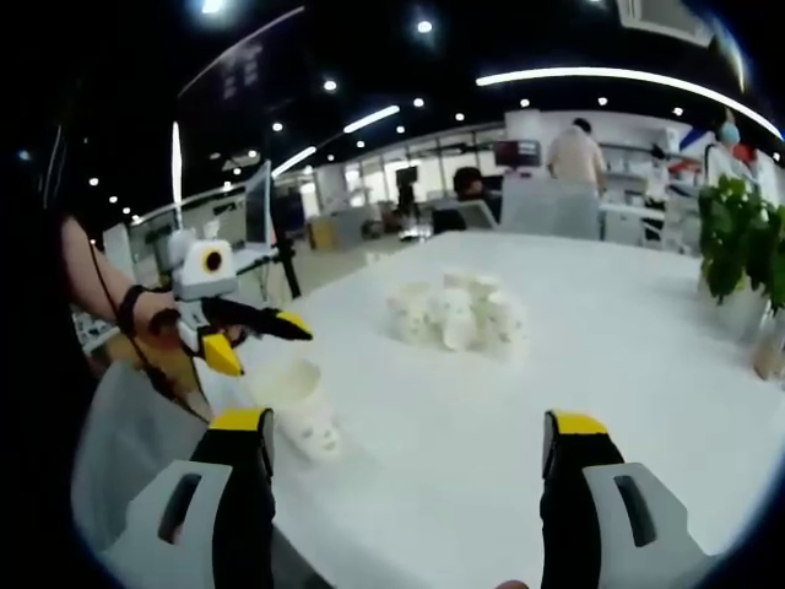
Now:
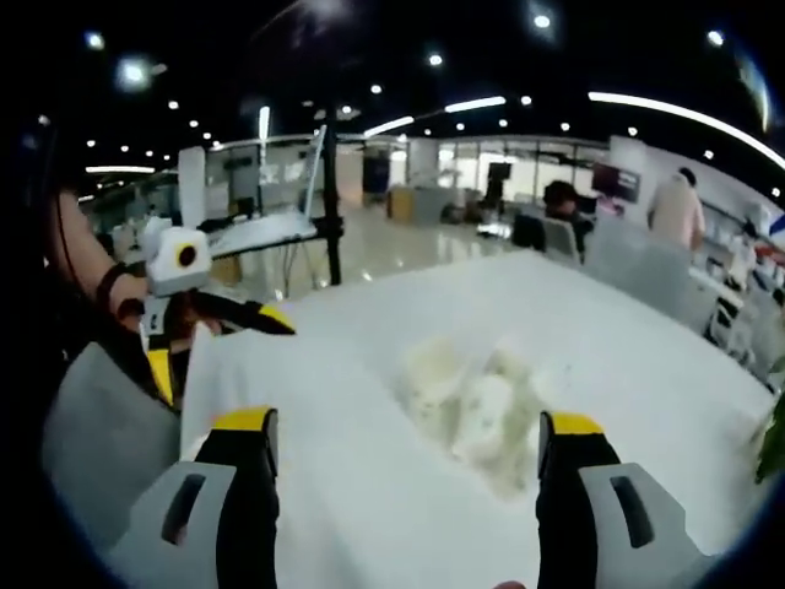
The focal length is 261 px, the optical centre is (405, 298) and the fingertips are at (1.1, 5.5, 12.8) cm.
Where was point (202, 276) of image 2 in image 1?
[229, 281]
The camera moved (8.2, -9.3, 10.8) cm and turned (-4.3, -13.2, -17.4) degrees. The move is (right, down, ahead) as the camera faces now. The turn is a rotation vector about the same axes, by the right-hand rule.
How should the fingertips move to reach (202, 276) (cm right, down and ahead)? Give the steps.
In image 1: (229, 281)
Lens distortion: too large to triangulate
Estimated depth: about 22.2 cm
Right of the camera: about -22.2 cm
Down from the camera: about -2.4 cm
From the fingertips = (right, down, depth) - fingertips = (-22.2, -2.4, 22.2) - (1.1, 5.5, 12.8) = (-23.3, -7.9, 9.4) cm
Is that point where the fingertips would close? no
